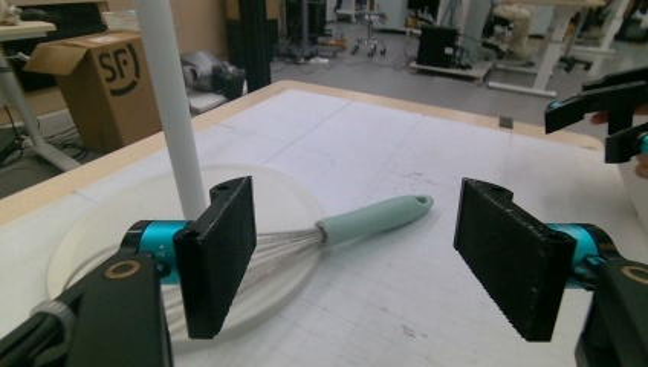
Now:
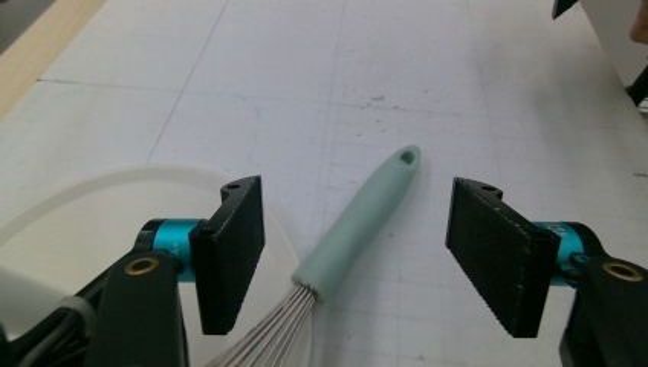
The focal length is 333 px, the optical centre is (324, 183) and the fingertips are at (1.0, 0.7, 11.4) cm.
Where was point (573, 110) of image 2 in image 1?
[581, 214]
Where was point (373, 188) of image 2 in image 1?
[389, 207]
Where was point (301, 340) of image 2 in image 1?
[301, 265]
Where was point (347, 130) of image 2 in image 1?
[388, 184]
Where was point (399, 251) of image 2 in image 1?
[395, 251]
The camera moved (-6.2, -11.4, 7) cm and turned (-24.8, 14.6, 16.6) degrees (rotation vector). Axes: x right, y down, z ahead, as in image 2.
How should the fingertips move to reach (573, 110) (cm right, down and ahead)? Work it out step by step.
Same point in image 1: (581, 214)
Lens distortion: small
Corrected for the turn = (581, 214) rotated by (24.8, -14.6, -16.6) degrees = (461, 11)
Shift in x = 461 - 573 = -112 px
Pixels from centre = 461 - 324 = 137 px
Depth = (focal length * move right - pixels from centre * move ahead) / shift = (333 * (-6.2) - 137 * 7) / (-112) = (-2064.6 - 959) / (-112) = -3023.6 / (-112) = 27.0 cm
Right of the camera ≈ 20.5 cm
Down from the camera ≈ -5.9 cm
Offset = (right, down, depth) - fingertips = (20.5, -5.9, 27.0) - (1.0, 0.7, 11.4) = (19.5, -6.6, 15.6) cm
Would closing now pinch that exact spot? no
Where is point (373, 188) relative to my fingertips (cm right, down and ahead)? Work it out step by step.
Same point in image 1: (389, 207)
Lens distortion: small
Corrected for the turn = (389, 207) rotated by (24.8, -14.6, -16.6) degrees = (287, 51)
Shift in y = 51 - 188 = -137 px
Pixels from centre = 51 - 183 = -132 px
Depth = (focal length * move down - pixels from centre * move ahead) / shift = (333 * (-11.4) - (-132) * 7) / (-137) = (-3796.2 - (-924)) / (-137) = -2872.2 / (-137) = 21.0 cm
Right of the camera = (x - centre x) * depth / focal length = (373 - 324) * 21.0 / 333 = 3.1 cm
Down from the camera = (y - centre y) * depth / focal length = (188 - 183) * 21.0 / 333 = 0.3 cm
Offset = (right, down, depth) - fingertips = (3.1, 0.3, 21.0) - (1.0, 0.7, 11.4) = (2.1, -0.4, 9.6) cm
Would closing now pinch that exact spot? no
